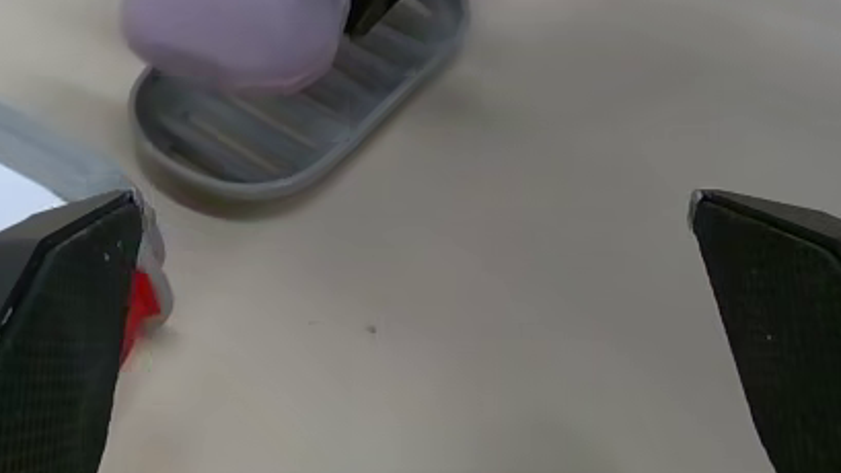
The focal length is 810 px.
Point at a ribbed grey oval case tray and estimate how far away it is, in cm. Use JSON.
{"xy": [311, 132], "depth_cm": 17.8}
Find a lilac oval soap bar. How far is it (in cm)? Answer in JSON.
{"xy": [241, 15], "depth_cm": 14.9}
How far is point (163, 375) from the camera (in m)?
0.141
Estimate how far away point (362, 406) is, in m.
0.135
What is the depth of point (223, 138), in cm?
17.7
